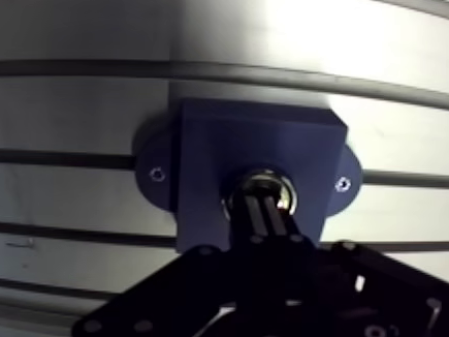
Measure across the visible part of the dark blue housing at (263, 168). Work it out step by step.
True size ≈ 11.5 cm
Endpoints: (136, 178), (358, 162)
Apparent size = √((358 - 136)² + (178 - 162)²) = 223 px
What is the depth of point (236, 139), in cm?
17.0
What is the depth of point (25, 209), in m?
0.22
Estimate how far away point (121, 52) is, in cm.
17.7
